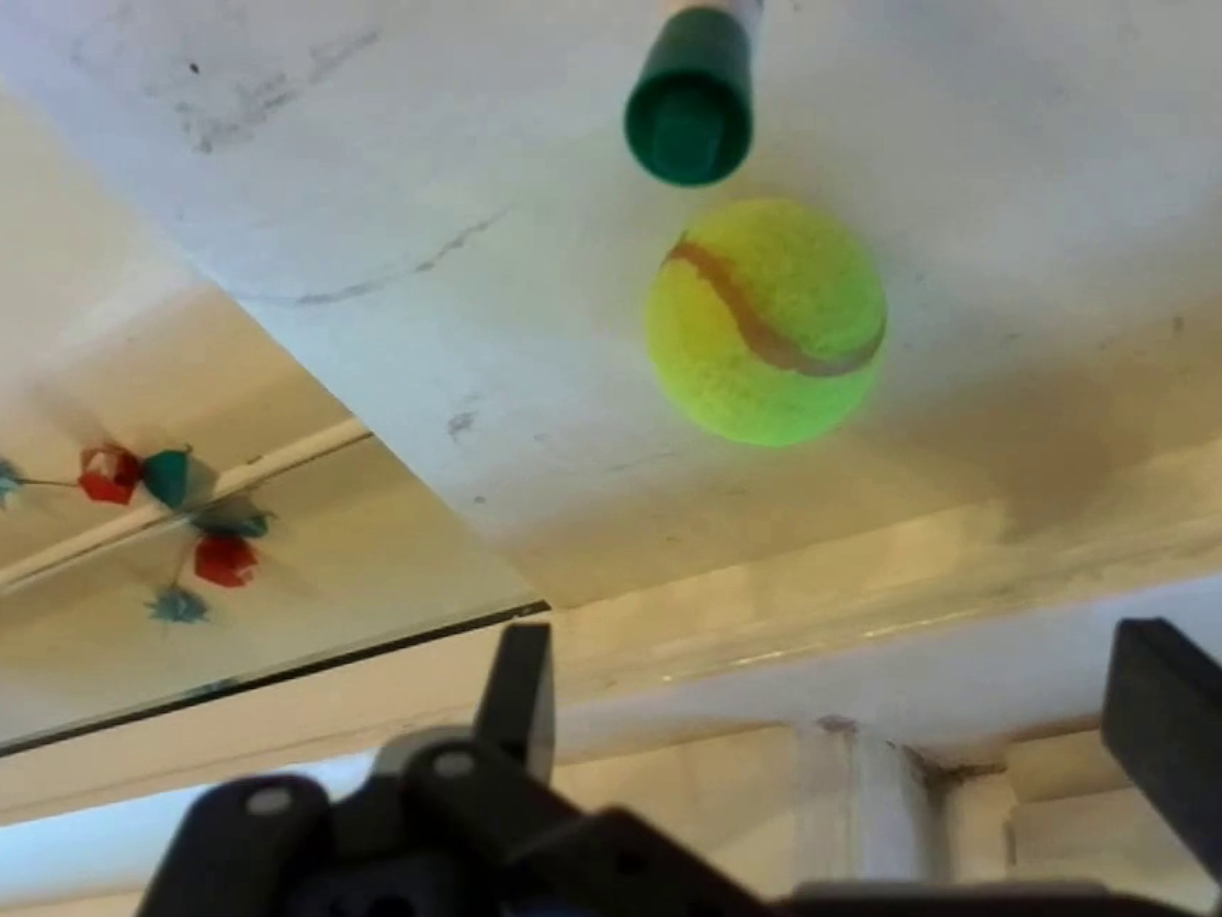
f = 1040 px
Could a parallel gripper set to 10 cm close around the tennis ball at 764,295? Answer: yes
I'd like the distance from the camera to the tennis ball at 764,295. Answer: 9.5 in
